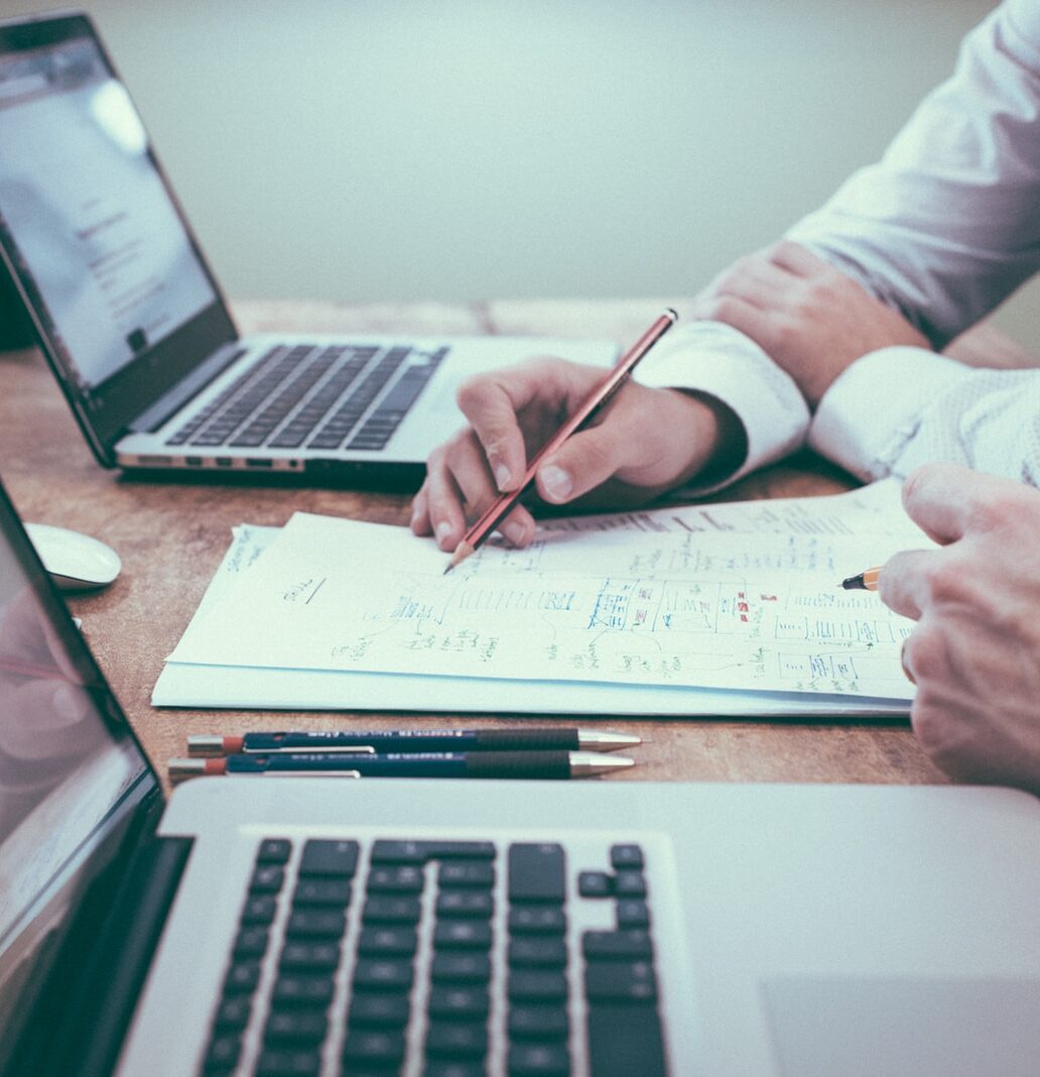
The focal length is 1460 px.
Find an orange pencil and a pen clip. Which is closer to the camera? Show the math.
Orange pencil: at (563, 434), depth ≈ 60.1 cm
Pen clip: at (315, 748), depth ≈ 47.7 cm
Depths: 47.7 < 60.1
Answer: pen clip
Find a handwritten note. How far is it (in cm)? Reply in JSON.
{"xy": [580, 602], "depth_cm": 54.8}
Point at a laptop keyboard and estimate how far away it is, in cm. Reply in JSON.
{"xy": [314, 398], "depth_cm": 71.2}
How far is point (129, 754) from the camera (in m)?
0.455
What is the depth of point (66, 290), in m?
0.664
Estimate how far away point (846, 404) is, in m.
0.675
